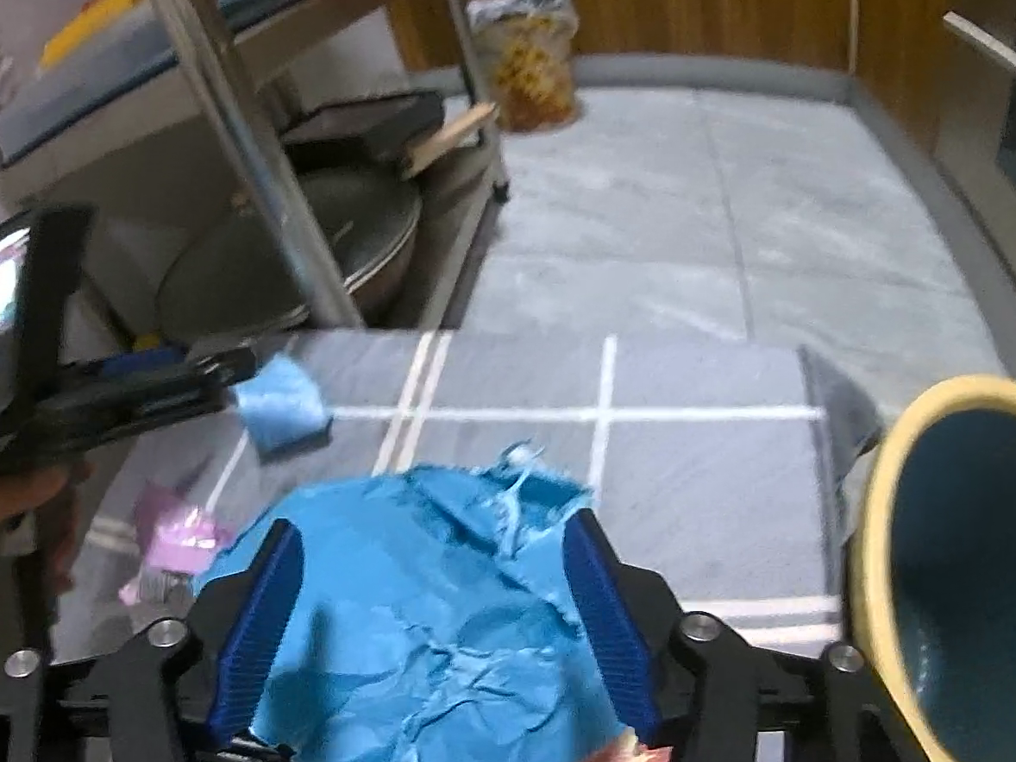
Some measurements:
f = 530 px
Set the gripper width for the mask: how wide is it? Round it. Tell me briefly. Something like 0.05 meters.
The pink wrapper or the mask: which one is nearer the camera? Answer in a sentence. That would be the pink wrapper.
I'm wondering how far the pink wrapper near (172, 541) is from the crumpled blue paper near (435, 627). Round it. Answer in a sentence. It's about 0.13 meters.
